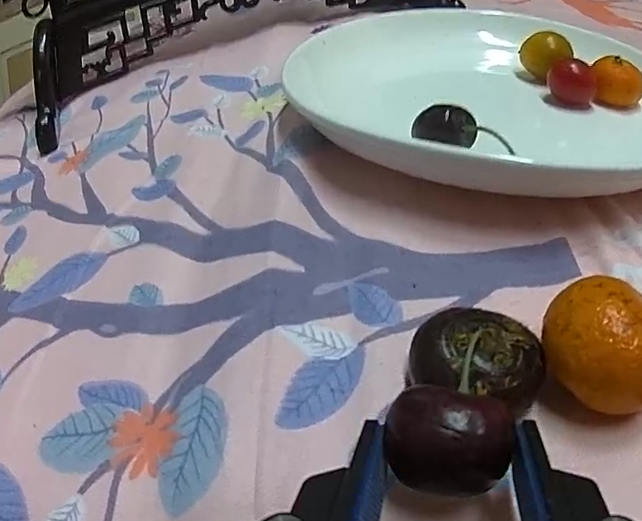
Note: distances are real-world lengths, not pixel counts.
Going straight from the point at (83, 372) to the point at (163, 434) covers 49 millimetres.
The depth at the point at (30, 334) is 197 millimetres.
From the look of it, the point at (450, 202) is 221 millimetres from the camera.
